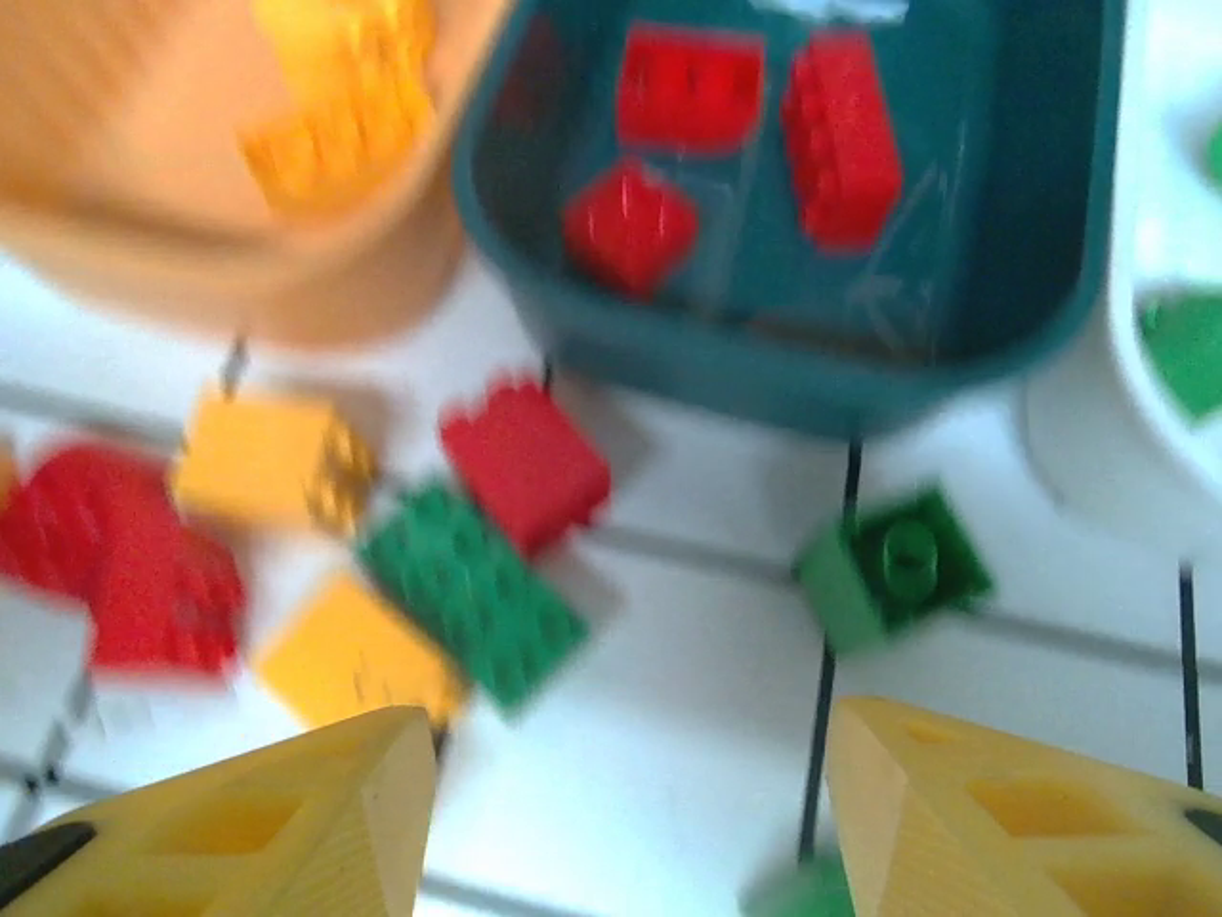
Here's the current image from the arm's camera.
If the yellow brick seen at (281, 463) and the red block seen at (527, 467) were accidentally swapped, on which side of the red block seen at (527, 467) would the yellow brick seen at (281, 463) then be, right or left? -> Right.
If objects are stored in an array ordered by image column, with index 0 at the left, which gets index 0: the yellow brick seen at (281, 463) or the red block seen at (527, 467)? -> The yellow brick.
